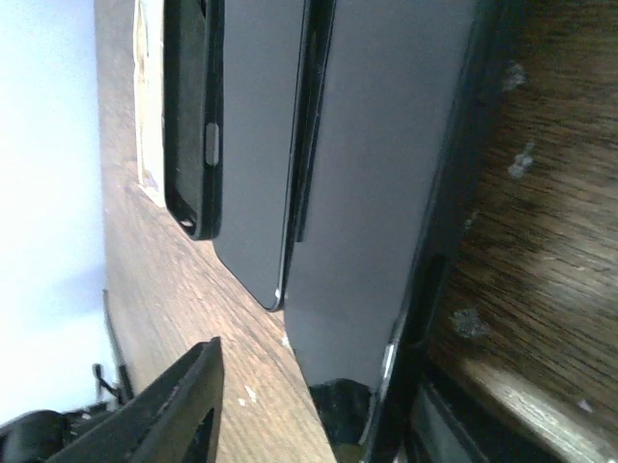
lateral correction for the dark phone case seen at (191, 26) (centimetres; use signs: + is right):
-6.6
gripper approach distance the dark phone case seen at (191, 26) (centimetres):
15.6
